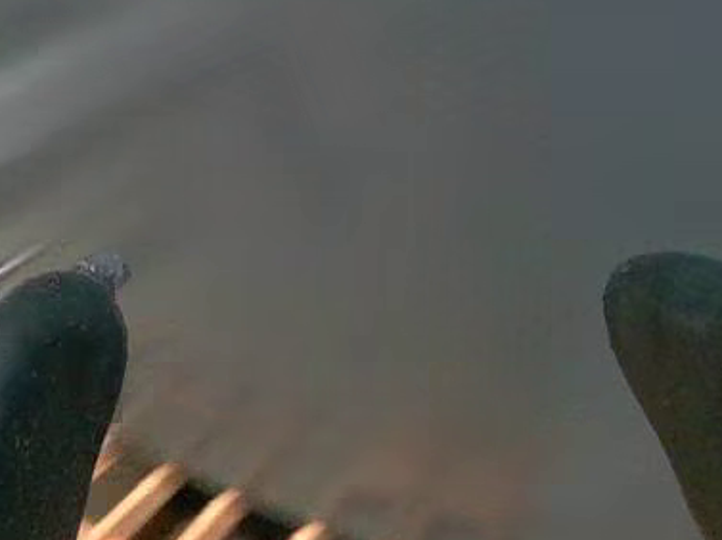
The spot at pixel (673, 359) appears at a camera distance of 87 mm.
In this image, the depth of the spot at pixel (175, 504) is roughly 359 mm.
The straight-line distance between the spot at pixel (175, 504) and the spot at pixel (636, 313) is 306 mm.
